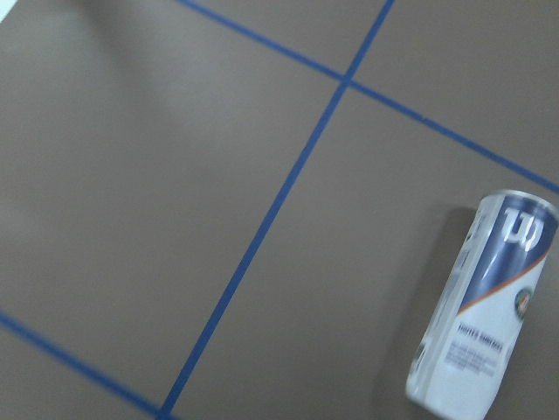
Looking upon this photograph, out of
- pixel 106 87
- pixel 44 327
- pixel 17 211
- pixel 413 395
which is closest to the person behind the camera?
pixel 413 395

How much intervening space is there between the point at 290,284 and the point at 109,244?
194 millimetres

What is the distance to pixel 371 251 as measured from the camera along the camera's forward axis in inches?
17.16

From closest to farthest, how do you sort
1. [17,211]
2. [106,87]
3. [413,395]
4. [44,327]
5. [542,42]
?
[413,395] < [44,327] < [17,211] < [106,87] < [542,42]

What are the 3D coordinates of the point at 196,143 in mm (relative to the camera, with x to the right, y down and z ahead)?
(-94, -77, 456)

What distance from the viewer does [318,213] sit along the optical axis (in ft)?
1.45

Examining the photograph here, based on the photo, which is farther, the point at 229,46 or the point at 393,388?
the point at 229,46

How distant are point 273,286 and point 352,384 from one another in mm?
124

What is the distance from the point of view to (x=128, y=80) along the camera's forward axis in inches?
18.51

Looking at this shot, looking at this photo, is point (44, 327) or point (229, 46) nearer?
point (44, 327)

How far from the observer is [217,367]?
0.40m

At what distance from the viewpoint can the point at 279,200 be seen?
0.44 meters

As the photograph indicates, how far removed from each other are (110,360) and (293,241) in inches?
8.53

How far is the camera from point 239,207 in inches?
17.35

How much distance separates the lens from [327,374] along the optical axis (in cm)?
40.4

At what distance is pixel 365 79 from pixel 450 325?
0.29 metres

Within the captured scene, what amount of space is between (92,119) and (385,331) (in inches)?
15.52

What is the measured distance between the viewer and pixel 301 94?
1.562 ft

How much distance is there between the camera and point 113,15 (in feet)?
1.60

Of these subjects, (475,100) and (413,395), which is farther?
(475,100)

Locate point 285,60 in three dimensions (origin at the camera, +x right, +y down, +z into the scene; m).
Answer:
(0.007, -0.180, 0.485)

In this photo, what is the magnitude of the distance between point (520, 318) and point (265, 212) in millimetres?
267

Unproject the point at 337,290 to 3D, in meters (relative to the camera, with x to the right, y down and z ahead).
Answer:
(0.061, 0.083, 0.424)
